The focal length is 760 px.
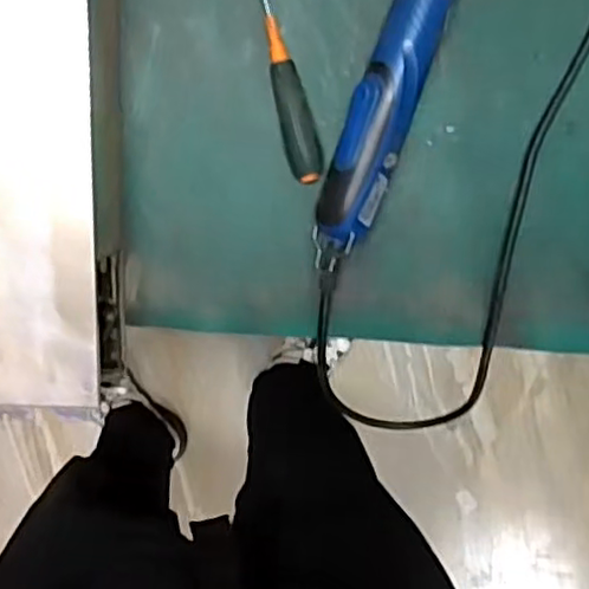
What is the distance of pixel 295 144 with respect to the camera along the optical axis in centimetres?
53.4

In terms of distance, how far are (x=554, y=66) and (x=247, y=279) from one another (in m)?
0.266

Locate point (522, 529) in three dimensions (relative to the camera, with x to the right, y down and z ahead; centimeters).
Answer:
(39.6, 41.0, 139.4)

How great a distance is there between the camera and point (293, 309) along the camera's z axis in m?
0.576

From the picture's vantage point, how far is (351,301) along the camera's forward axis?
22.60 inches

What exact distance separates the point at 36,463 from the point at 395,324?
0.999 metres

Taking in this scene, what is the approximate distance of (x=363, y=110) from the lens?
1.681 ft

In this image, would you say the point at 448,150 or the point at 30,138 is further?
the point at 448,150

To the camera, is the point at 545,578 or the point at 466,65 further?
the point at 545,578

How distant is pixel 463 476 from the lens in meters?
1.363

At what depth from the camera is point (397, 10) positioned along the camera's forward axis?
0.511 m

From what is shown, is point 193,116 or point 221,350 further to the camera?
point 221,350

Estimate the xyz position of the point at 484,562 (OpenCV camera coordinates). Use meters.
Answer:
(0.331, 0.470, 1.399)

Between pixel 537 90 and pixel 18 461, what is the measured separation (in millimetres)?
1155

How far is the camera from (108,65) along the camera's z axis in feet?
1.692

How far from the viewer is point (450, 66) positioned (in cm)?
54.4

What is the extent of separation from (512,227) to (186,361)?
0.867 metres

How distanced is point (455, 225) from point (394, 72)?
12.3cm

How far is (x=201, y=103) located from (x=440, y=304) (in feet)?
0.762

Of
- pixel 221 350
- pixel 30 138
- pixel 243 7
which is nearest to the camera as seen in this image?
pixel 30 138

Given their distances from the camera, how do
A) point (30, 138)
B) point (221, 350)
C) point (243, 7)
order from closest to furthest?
point (30, 138) → point (243, 7) → point (221, 350)

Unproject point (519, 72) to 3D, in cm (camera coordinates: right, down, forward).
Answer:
(15.8, -15.7, 54.2)

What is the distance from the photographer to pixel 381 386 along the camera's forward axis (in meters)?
1.320
